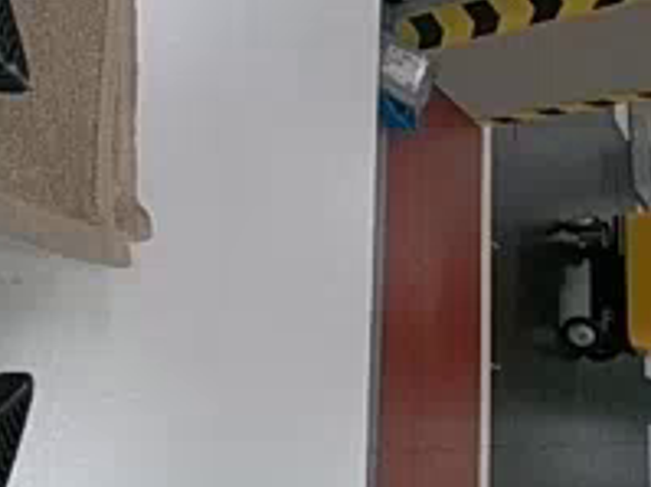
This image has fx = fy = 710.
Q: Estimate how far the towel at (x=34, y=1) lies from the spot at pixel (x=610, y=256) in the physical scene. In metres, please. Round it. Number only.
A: 4.13
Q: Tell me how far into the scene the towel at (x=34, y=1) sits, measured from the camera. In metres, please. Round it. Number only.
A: 0.26
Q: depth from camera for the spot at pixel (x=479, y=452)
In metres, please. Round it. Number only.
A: 2.90
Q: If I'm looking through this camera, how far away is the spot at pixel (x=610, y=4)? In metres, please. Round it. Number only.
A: 2.07
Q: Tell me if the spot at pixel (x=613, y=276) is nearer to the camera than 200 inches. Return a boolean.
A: true
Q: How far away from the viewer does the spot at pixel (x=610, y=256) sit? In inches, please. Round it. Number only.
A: 158
